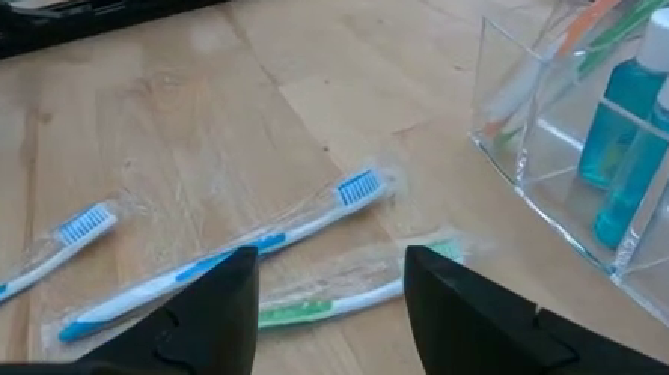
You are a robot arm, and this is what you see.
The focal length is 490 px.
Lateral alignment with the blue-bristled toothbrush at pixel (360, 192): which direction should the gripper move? right
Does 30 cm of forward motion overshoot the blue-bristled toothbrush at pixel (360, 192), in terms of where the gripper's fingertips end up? yes
